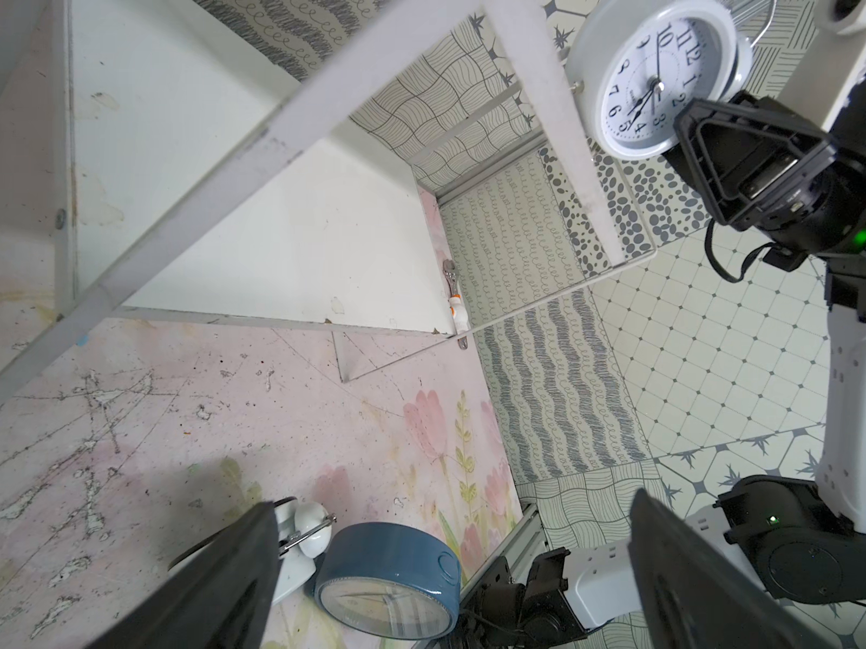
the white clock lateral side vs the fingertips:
right
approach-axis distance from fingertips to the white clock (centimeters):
18
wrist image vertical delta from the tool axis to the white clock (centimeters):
12 up
